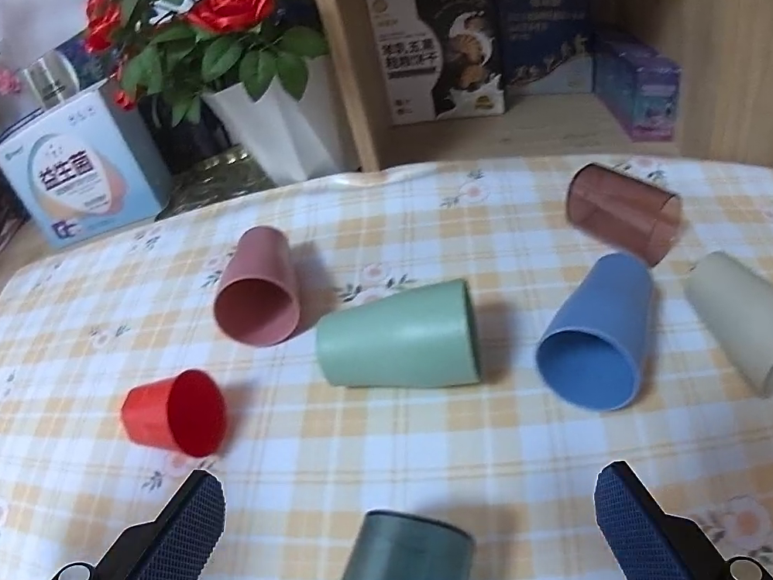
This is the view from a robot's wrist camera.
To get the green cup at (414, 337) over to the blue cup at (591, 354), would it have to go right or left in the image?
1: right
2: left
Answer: 1
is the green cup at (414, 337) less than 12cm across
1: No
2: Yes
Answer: 2
